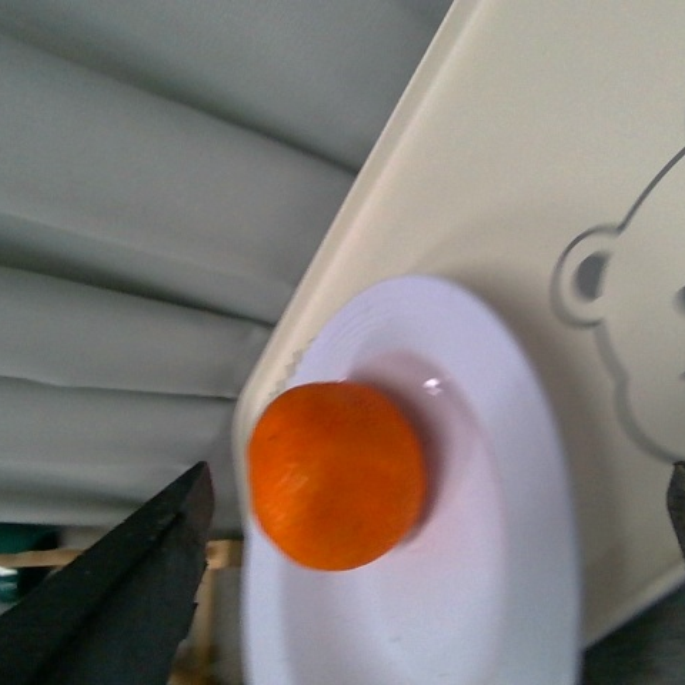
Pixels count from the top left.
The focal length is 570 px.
Estimate how much forward motion is left before the fingertips draw level with the plate located at (471,602).
5.7 cm
How far in the gripper's pointing direction does the orange located at (334,453) lie beyond the fingertips?
8.0 cm
Gripper aimed at the orange located at (334,453), within 3 cm? Reply YES or NO.
NO
In this wrist-cam shot, is the plate located at (471,602) on the left or the right side of the fingers?
right
